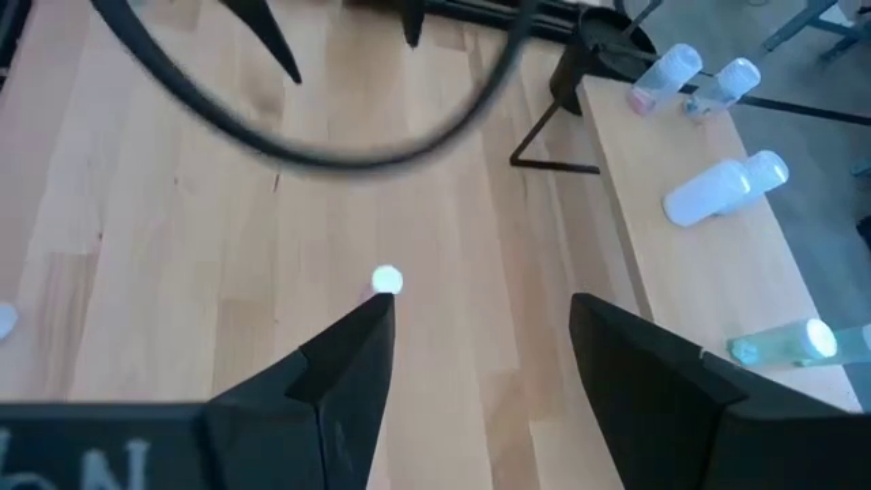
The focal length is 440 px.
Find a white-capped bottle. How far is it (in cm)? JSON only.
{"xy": [717, 188], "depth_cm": 35.1}
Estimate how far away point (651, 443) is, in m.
0.07
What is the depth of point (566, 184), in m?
0.57
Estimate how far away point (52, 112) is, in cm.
39.8
